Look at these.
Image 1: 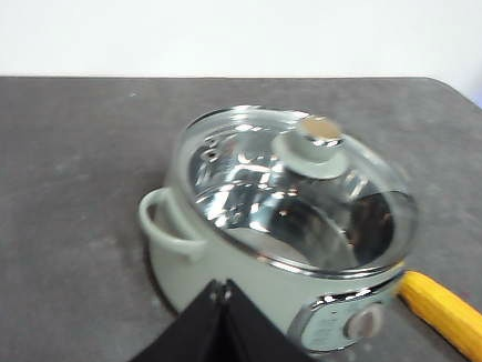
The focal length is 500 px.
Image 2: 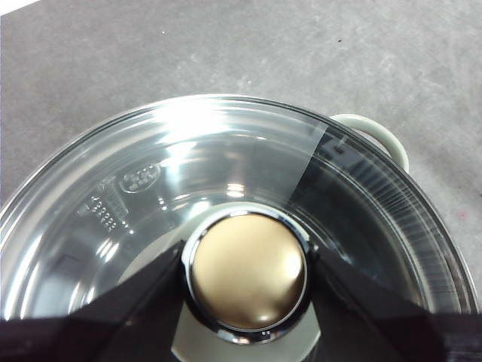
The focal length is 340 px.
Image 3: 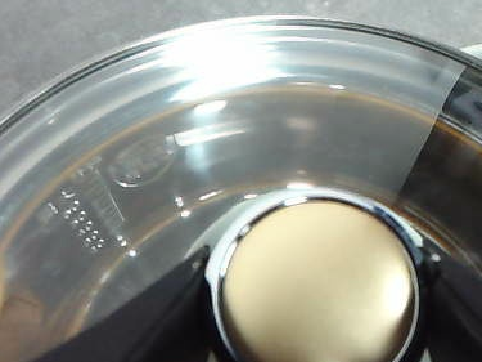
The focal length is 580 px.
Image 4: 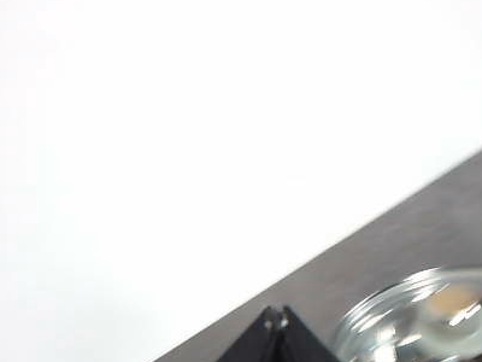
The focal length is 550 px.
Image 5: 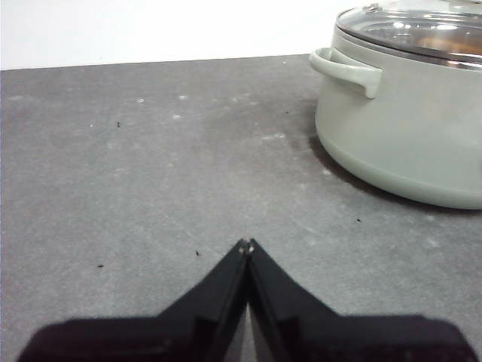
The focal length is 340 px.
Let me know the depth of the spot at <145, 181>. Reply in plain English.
Along the camera's viewing axis, the spot at <145, 181> is 13.7 inches out.

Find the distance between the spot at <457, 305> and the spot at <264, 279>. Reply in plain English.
As the crow flies, the spot at <457, 305> to the spot at <264, 279> is 8.3 inches.

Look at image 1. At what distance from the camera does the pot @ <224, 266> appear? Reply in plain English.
The pot @ <224, 266> appears at a camera distance of 15.7 inches.

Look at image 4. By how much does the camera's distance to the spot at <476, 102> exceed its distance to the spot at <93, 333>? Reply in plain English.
The camera's distance to the spot at <476, 102> is greater than its distance to the spot at <93, 333> by 10.7 inches.

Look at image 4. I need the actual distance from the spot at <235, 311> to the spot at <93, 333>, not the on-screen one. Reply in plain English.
The estimated distance from the spot at <93, 333> to the spot at <235, 311> is 8.7 inches.

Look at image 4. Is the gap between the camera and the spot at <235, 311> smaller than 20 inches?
nope

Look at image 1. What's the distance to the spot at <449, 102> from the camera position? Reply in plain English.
The spot at <449, 102> lies at roughly 42.9 inches from the camera.

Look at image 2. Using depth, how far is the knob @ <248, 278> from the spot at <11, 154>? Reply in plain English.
A string stretched from the knob @ <248, 278> to the spot at <11, 154> would measure 13.2 inches.

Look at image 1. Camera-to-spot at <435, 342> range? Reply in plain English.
Measured from the camera, the spot at <435, 342> is 21.7 inches away.

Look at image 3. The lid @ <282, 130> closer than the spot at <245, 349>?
nope

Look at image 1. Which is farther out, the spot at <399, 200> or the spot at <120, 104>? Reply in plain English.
Out of the spot at <399, 200> and the spot at <120, 104>, the one further from the camera is the spot at <120, 104>.

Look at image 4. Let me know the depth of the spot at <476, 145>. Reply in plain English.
The distance between the lens and the spot at <476, 145> is 41.6 inches.

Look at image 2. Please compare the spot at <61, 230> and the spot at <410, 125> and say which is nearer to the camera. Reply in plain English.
Between the spot at <410, 125> and the spot at <61, 230>, the nearer to the camera turns out to be the spot at <61, 230>.

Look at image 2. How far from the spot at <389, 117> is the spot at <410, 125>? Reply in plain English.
As the crow flies, the spot at <410, 125> to the spot at <389, 117> is 1.0 inches.

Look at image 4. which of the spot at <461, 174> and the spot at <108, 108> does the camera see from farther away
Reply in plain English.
Of the pair the spot at <461, 174> and the spot at <108, 108>, the one farther out is the spot at <461, 174>.

